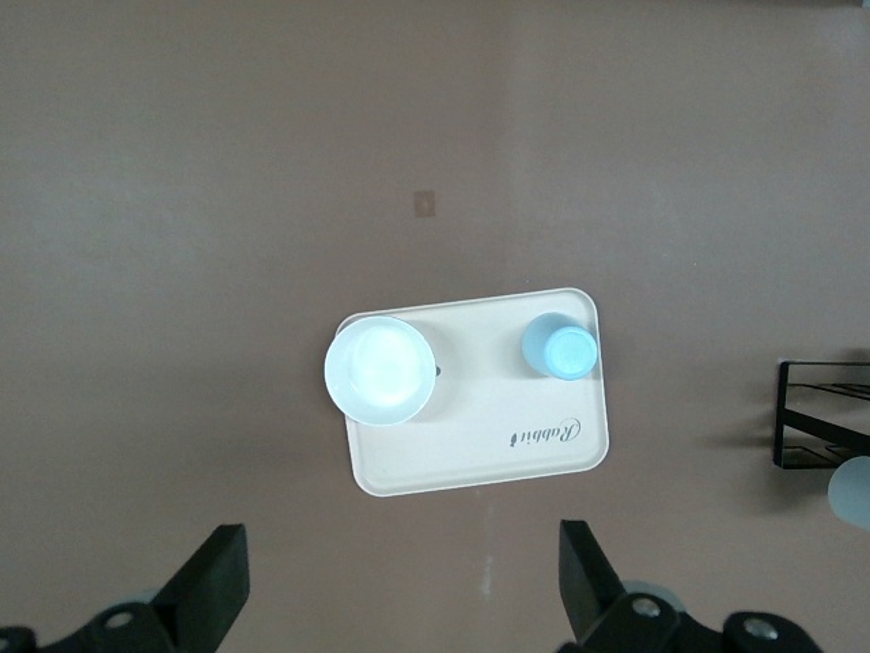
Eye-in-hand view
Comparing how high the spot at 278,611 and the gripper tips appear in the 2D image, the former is lower.
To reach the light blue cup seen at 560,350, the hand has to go right.
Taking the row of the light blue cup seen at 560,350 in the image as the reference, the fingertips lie below it.
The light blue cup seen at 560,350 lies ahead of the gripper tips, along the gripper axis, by 36.2 centimetres.
